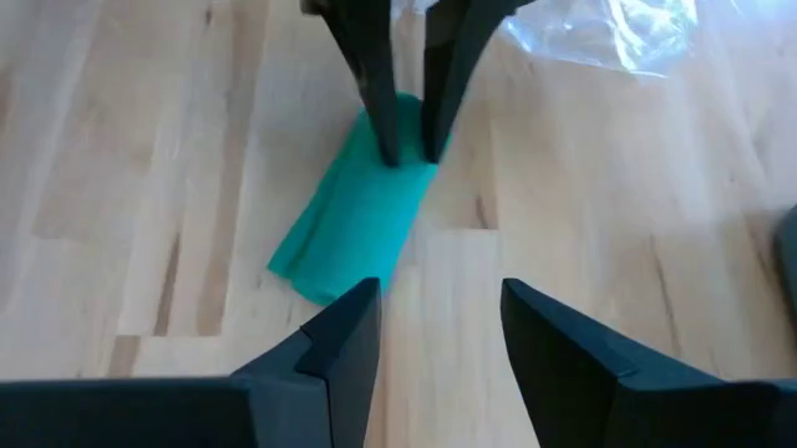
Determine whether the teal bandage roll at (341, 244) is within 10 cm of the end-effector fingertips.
Yep.
